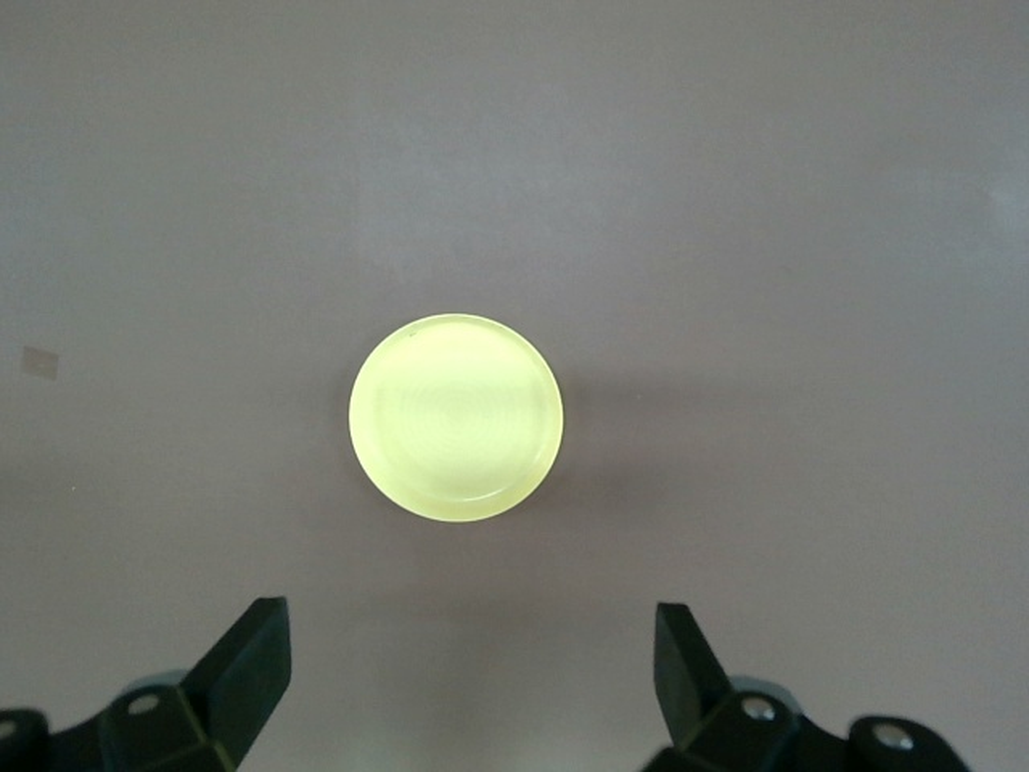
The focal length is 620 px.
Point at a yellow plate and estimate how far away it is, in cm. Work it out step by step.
Position in the image: (457, 417)
Opposite edges: (349, 418), (563, 418)
Apparent span = 563 - 349 = 214 px
Physical span ≈ 18.8 cm
Depth = focal length · physical span / apparent span = 620 · 18.8 / 214 = 54.5 cm
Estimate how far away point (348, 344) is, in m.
0.547
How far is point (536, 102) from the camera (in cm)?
51.7
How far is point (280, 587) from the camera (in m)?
0.583
